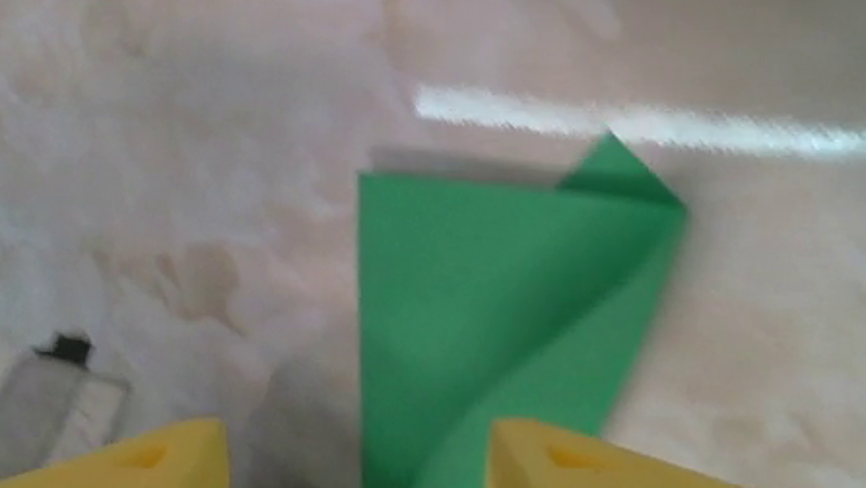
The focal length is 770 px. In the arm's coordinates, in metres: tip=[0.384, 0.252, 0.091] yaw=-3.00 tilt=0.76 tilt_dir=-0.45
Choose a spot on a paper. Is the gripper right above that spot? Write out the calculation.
Paper: at (509, 294)
Going straight down, the gripper lands at: (598, 322)
Gap right in the picture ~ -0.021 m
Gap up in the picture ~ 0.004 m
Picture right, in the arm's axes = (cos(yaw), sin(yaw)) = (cos(-3.00), sin(-3.00)) = (-0.990, -0.141)
Picture up, in the arm's axes = (-sin(yaw), cos(yaw)) = (0.141, -0.990)
Move = gap right * picture right + gap up * picture up = -0.021 * (-0.990, -0.141) + 0.004 * (0.141, -0.990) = (0.021, -0.001) m
Goal = tip + move = (0.384, 0.252) + (0.021, -0.001) = (0.405, 0.251) m
Length of the move = sqrt(0.021**2 + (-0.001)**2) = 0.021 m
Lined up (within 0.02 m)? 0.021 >= 0.02, so no
